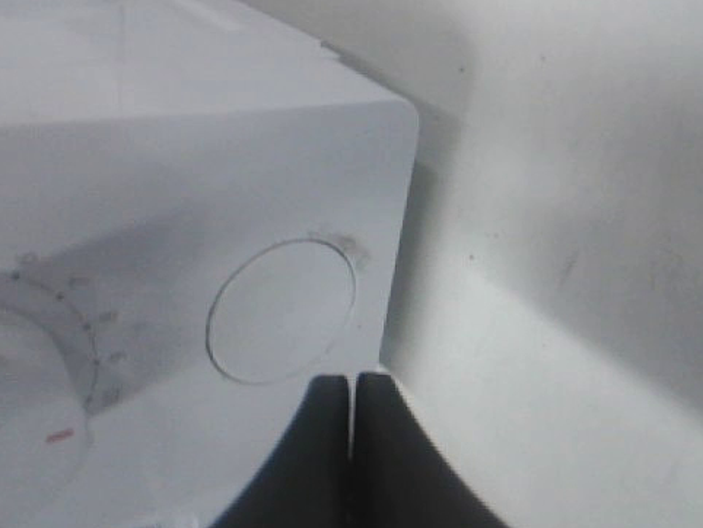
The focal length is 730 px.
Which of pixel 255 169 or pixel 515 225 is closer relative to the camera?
pixel 255 169

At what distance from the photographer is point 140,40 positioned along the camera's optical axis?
16.2 centimetres

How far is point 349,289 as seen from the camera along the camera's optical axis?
0.160 m

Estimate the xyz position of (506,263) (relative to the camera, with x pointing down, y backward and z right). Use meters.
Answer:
(0.000, -0.158, 0.034)

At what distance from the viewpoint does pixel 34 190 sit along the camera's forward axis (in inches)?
4.41

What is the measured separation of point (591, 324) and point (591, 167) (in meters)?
0.030

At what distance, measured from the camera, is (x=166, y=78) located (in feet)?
0.453

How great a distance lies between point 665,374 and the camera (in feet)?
0.427

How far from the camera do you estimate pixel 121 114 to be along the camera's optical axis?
116 mm

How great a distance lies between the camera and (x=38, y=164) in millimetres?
111

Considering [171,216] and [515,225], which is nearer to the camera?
[171,216]

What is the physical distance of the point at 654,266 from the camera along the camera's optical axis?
5.06 inches

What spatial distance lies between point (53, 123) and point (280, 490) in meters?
0.065

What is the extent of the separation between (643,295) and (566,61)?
45 millimetres

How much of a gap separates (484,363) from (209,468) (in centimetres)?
6.6

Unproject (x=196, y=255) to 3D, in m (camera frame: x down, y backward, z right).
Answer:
(-0.001, -0.134, -0.029)

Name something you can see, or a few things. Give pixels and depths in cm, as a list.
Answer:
- round push button (282, 312): 15.2 cm

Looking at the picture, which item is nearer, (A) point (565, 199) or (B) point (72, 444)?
(B) point (72, 444)
